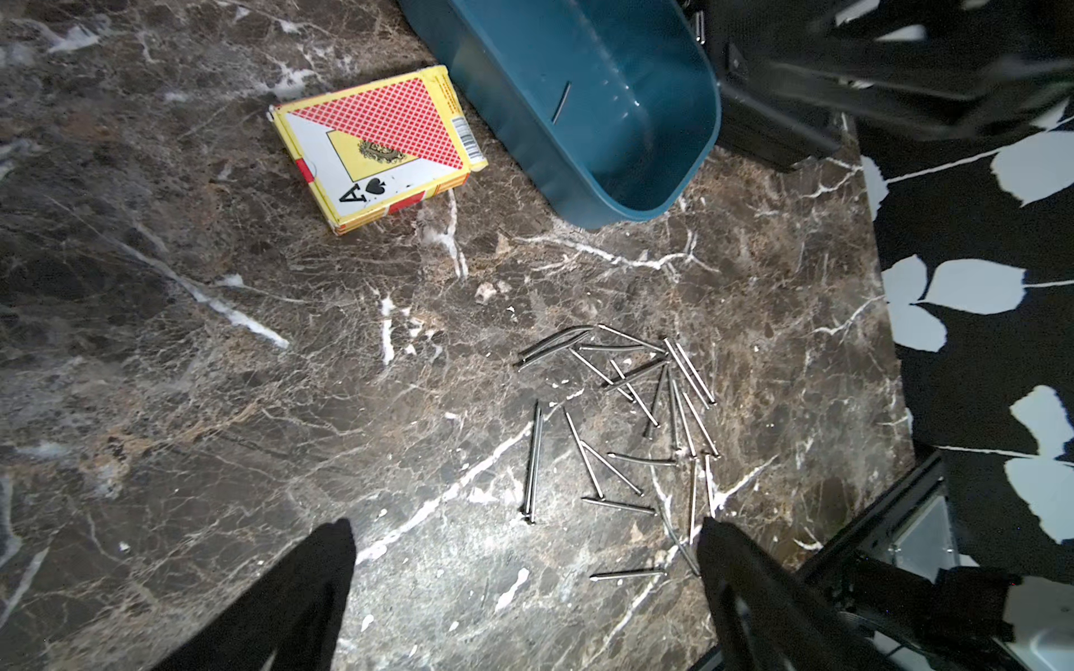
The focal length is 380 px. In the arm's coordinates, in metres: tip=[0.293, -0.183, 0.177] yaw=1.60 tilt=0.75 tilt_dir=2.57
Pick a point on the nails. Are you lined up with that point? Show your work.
Nails: pixel (633, 393)
Going straight down, the gripper lands at: (407, 444)
Gap right in the image ≈ 0.182 m
Gap up in the image ≈ 0.026 m
Image right, in the arm's axes = (cos(yaw), sin(yaw)) = (cos(1.60), sin(1.60)) = (-0.029, 1.000)
Image up, in the arm's axes = (-sin(yaw), cos(yaw)) = (-1.000, -0.029)
Move = gap right × image right + gap up × image up = 0.182 × (-0.029, 1.000) + 0.026 × (-1.000, -0.029) = (-0.031, 0.181) m
New position = tip + move = (0.293, -0.183) + (-0.031, 0.181) = (0.262, -0.002) m
Distance to move = √((-0.031)² + 0.181²) = 0.184 m
Lined up (within 0.02 m)? 0.184 ≥ 0.02, so no
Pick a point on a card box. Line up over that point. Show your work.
Card box: pixel (377, 145)
Going straight down, the gripper lands at: (407, 444)
Gap right in the image ≈ -0.027 m
Gap up in the image ≈ 0.166 m
Image right, in the arm's axes = (cos(yaw), sin(yaw)) = (cos(1.60), sin(1.60)) = (-0.029, 1.000)
Image up, in the arm's axes = (-sin(yaw), cos(yaw)) = (-1.000, -0.029)
Move = gap right × image right + gap up × image up = -0.027 × (-0.029, 1.000) + 0.166 × (-1.000, -0.029) = (-0.165, -0.032) m
New position = tip + move = (0.293, -0.183) + (-0.165, -0.032) = (0.128, -0.215) m
Distance to move = √((-0.165)² + (-0.032)²) = 0.168 m
Lined up to begin with (within 0.02 m)? 0.168 ≥ 0.02, so no
